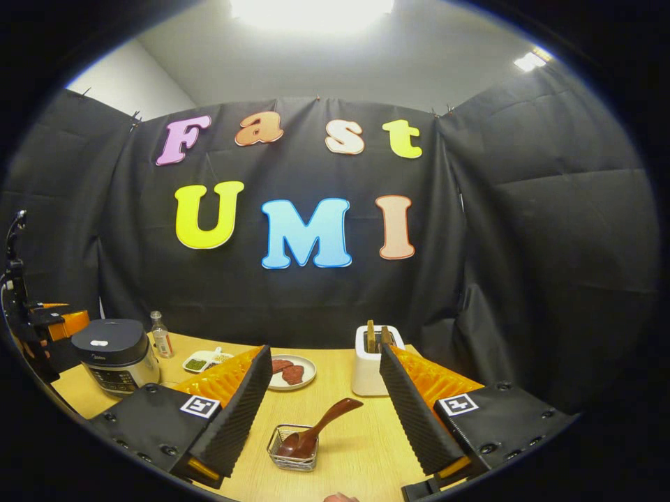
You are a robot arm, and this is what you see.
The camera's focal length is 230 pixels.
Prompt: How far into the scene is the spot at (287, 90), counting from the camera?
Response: approx. 100.9 cm

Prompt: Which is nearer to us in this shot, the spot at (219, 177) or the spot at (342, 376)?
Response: the spot at (342, 376)

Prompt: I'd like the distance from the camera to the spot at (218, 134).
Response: approx. 88.9 cm

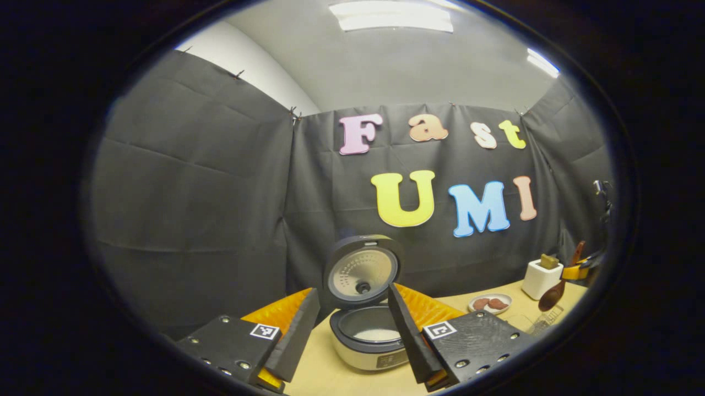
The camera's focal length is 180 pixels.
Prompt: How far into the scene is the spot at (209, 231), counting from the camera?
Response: approx. 55.3 cm

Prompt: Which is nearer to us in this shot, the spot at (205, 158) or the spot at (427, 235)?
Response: the spot at (205, 158)

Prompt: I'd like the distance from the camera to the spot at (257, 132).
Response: approx. 91.7 cm

